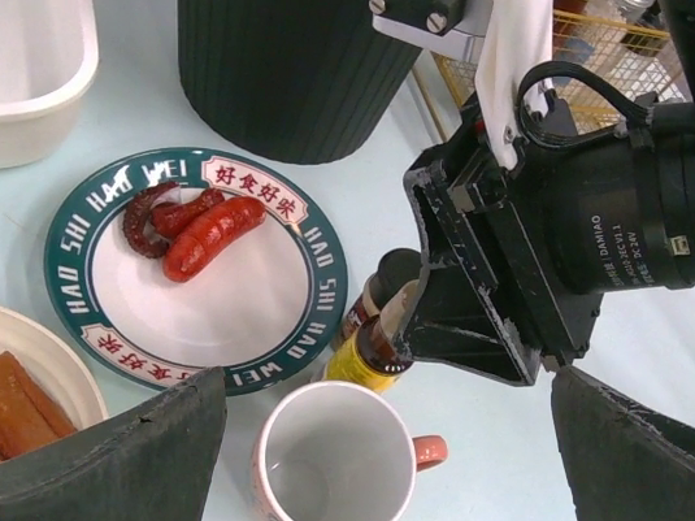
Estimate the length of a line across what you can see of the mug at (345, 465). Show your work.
Real size ≈ 8.3 cm
Endpoints: (252, 465), (416, 465)
Size in the image = 416 − 252 = 164 px
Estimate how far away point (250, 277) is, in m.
0.413
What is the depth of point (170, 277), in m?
0.376
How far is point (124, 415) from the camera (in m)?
0.107
